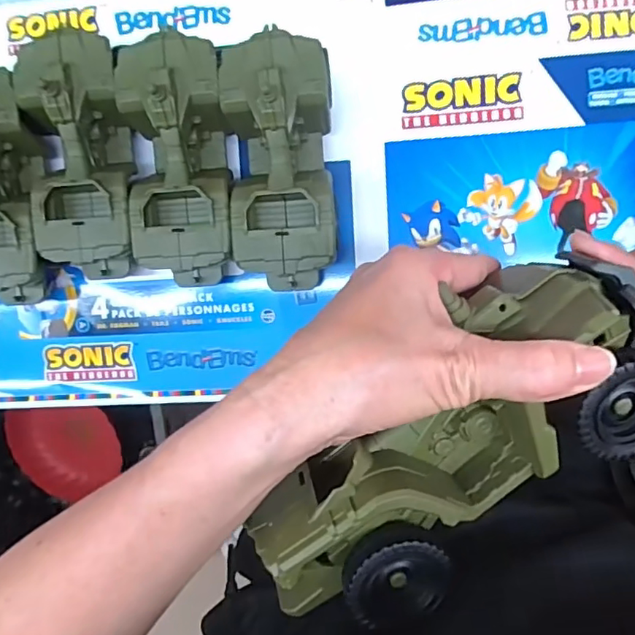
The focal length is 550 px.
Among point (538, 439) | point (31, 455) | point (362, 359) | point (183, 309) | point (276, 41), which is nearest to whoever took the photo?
point (362, 359)

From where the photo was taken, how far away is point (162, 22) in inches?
18.51

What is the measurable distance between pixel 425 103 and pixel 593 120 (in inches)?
5.26

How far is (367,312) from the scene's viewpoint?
0.658ft

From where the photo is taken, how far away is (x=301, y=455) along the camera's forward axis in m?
0.192

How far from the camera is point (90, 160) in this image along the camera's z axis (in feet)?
1.453

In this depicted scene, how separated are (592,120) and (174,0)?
14.03 inches

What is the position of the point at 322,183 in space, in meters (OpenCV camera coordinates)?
(0.004, -0.101, 0.419)

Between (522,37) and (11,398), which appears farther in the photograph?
(11,398)

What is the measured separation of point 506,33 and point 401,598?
418mm

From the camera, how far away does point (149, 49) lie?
41.1 centimetres

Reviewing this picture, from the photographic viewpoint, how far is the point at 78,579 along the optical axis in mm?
201

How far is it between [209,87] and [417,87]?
169 millimetres

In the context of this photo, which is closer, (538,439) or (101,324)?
(538,439)

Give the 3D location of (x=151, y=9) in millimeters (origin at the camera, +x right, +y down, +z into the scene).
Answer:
(-140, -260, 469)

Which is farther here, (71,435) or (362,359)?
(71,435)

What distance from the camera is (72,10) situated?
475mm

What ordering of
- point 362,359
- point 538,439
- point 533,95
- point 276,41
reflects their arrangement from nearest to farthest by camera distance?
point 362,359, point 538,439, point 276,41, point 533,95

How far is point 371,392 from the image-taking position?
0.190 metres

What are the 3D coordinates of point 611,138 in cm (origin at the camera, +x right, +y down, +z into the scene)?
(23.4, -14.3, 44.2)

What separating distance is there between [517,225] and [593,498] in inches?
9.79

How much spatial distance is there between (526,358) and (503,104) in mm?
330

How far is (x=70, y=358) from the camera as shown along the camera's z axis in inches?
20.32
